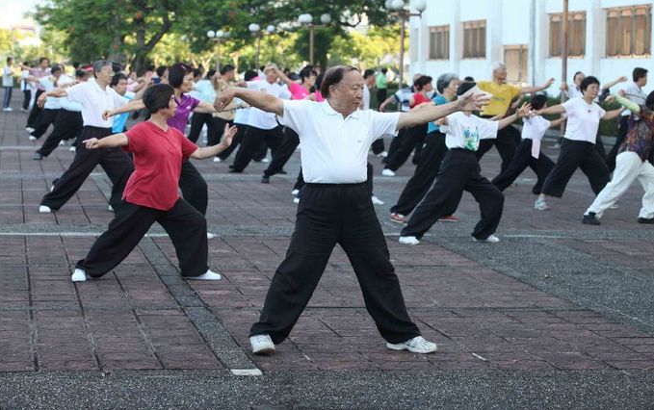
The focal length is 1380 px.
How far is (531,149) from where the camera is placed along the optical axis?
17.5 meters

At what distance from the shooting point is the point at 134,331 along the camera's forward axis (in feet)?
26.6

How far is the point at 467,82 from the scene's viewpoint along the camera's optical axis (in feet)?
44.4

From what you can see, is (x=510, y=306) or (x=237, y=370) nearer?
(x=237, y=370)

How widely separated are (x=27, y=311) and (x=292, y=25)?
2114 inches

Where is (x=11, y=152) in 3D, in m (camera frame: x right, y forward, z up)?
(-5.68, 24.90, 0.94)

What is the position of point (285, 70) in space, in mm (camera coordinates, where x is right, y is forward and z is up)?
(-1352, 45187, 4386)

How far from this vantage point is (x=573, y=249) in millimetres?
12438

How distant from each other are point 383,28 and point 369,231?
180ft

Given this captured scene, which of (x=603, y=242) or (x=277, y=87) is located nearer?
(x=603, y=242)

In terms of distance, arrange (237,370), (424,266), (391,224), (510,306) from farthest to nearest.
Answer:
(391,224) → (424,266) → (510,306) → (237,370)

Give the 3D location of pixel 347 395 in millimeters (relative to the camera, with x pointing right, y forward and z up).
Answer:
(97, 6637, -912)

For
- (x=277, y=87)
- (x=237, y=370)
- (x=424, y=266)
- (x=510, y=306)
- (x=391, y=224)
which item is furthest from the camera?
(x=277, y=87)

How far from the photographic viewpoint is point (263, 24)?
60280mm

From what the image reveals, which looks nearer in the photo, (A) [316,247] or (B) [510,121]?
(A) [316,247]

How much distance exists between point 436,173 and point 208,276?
4970mm

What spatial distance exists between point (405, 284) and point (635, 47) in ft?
98.1

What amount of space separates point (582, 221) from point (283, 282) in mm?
7802

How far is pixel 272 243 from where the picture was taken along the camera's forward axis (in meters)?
12.4

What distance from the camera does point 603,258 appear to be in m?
11.9

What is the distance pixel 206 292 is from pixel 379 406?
3.43 meters

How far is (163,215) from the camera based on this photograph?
1023cm

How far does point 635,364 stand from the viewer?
24.5 ft
